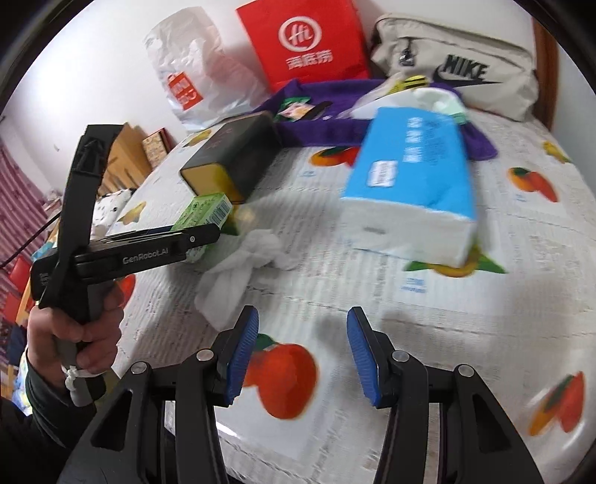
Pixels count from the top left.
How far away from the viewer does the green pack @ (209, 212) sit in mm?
211 millimetres

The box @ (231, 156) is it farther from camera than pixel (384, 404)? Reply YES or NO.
YES

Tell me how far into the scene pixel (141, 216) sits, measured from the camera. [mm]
333 millimetres

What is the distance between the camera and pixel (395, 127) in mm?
167 millimetres

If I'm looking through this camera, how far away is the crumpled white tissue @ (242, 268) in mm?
184 millimetres

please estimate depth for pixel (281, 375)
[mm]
139 millimetres

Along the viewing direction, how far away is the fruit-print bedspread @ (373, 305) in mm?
150 millimetres

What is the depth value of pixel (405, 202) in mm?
122 millimetres

